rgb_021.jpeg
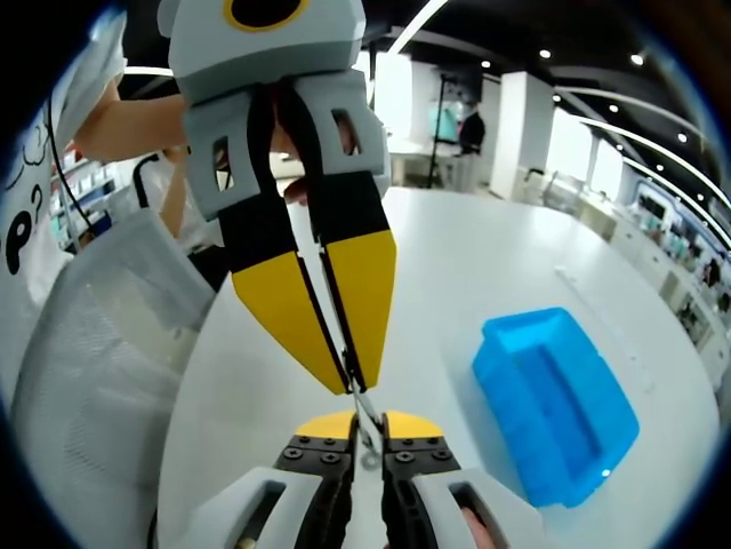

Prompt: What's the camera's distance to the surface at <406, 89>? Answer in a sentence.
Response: The surface at <406, 89> lies at roughly 242.9 centimeters from the camera.

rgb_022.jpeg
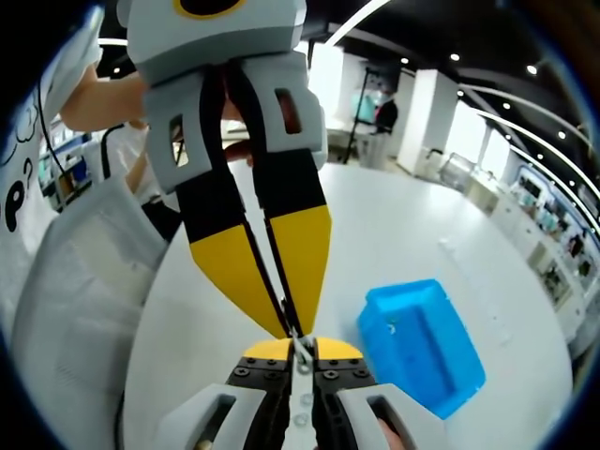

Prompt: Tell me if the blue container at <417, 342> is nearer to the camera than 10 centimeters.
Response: nope

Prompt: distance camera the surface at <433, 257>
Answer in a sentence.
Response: The z-distance from the camera to the surface at <433, 257> is 36.1 centimeters.

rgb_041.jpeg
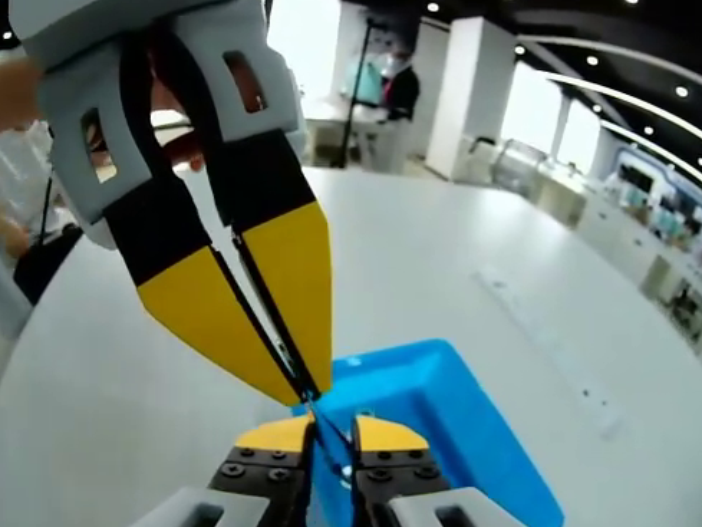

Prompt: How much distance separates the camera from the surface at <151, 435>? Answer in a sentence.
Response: In camera coordinates, the surface at <151, 435> has a depth of 15.8 centimeters.

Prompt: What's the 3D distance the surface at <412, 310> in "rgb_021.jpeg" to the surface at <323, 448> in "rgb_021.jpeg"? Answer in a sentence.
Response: The real-world distance between the surface at <412, 310> in "rgb_021.jpeg" and the surface at <323, 448> in "rgb_021.jpeg" is approximately 22.4 centimeters.

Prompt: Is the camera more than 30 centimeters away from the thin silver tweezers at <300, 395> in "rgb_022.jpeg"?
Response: nope

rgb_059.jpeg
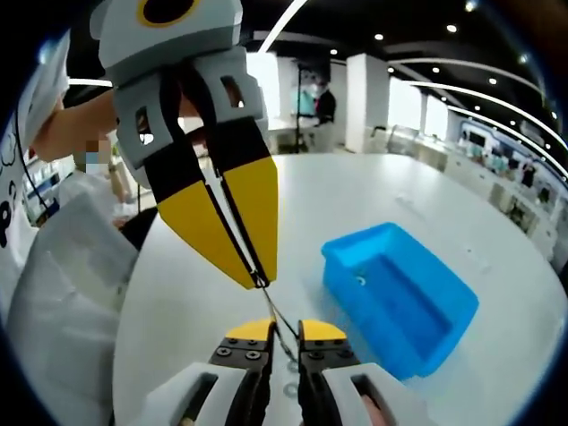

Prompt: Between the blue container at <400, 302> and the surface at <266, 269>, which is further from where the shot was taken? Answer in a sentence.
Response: Between the surface at <266, 269> and the blue container at <400, 302>, the greater distance from the camera belongs to the blue container at <400, 302>.

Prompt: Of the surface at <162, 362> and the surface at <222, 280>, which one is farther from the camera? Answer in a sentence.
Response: Of the surface at <222, 280> and the surface at <162, 362>, the one farther from the camera is the surface at <222, 280>.

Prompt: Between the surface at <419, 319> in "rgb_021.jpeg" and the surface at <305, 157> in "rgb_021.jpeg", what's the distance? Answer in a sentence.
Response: Going straight from the surface at <419, 319> in "rgb_021.jpeg" to the surface at <305, 157> in "rgb_021.jpeg" covers 22.7 centimeters.

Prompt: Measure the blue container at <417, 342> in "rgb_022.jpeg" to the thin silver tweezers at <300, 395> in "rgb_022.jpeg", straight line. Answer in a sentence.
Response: The 3D distance between the blue container at <417, 342> in "rgb_022.jpeg" and the thin silver tweezers at <300, 395> in "rgb_022.jpeg" comes to 17.0 centimeters.

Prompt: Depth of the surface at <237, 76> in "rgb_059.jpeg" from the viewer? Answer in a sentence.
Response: Relative to the camera, the surface at <237, 76> in "rgb_059.jpeg" sits at a depth of 7.2 centimeters.

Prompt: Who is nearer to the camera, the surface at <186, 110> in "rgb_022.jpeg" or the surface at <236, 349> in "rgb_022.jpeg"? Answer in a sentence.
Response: When the surface at <186, 110> in "rgb_022.jpeg" and the surface at <236, 349> in "rgb_022.jpeg" are compared by distance to the camera, the closer is the surface at <186, 110> in "rgb_022.jpeg".

